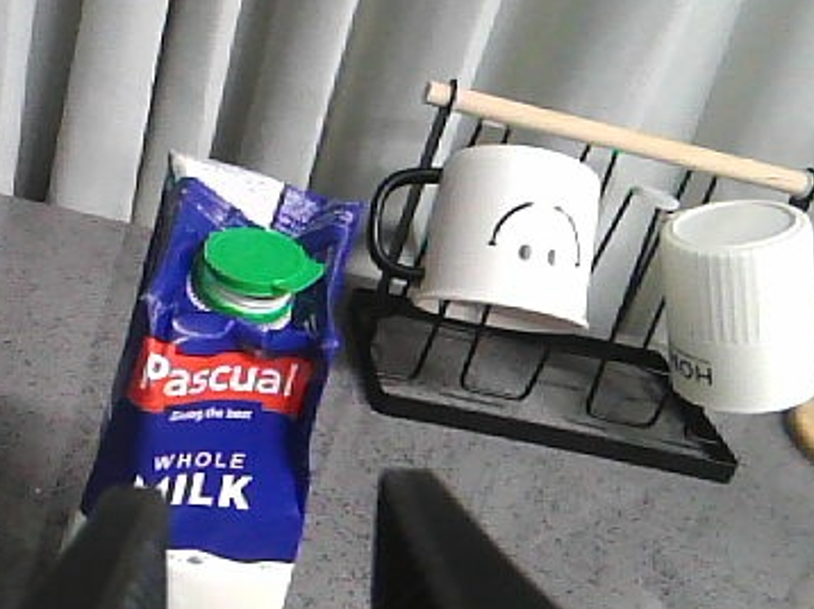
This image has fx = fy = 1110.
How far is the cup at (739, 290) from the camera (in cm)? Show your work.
Actual size ≈ 11.7 cm
Opposite edges: (733, 203), (749, 411)
Apparent size = √((749 - 733)² + (411 - 203)²) = 209 px
Distance from the camera = focal length × actual size / apparent size = 1110 × 11.7 / 209 = 62.1 cm
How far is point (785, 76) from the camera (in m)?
0.77
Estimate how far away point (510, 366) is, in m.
0.72
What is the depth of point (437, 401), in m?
0.66
